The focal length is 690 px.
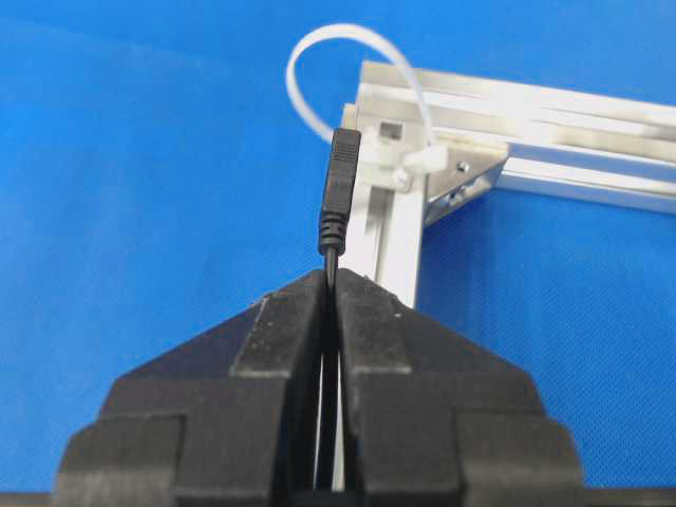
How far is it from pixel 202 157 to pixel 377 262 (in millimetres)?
90

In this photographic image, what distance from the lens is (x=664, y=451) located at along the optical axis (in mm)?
211

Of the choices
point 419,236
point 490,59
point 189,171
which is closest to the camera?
point 419,236

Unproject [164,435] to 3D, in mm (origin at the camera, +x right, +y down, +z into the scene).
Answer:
(-19, 20, 79)

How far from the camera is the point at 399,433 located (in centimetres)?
8.1

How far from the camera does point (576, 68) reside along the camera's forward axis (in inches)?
11.57

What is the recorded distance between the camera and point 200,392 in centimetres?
8.8

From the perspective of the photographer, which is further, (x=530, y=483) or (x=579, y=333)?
(x=579, y=333)

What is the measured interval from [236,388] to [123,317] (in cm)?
14.8

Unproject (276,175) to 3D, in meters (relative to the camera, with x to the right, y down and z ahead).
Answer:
(-0.022, -0.033, 0.259)

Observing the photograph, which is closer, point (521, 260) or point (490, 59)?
point (521, 260)

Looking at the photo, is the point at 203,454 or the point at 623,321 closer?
the point at 203,454

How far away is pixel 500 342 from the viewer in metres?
0.23

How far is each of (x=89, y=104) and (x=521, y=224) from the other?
17.4 cm

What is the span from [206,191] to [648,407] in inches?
6.59

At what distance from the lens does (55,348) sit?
21.9 cm

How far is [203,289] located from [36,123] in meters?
0.10

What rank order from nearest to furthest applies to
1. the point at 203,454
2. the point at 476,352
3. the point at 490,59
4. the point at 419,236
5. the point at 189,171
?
the point at 203,454
the point at 476,352
the point at 419,236
the point at 189,171
the point at 490,59

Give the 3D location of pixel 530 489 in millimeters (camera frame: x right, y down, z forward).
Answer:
(22, 26, 78)

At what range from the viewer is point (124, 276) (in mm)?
234

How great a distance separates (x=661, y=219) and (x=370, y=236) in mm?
118

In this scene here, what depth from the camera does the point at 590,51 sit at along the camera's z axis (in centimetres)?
30.0

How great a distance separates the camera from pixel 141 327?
224 mm
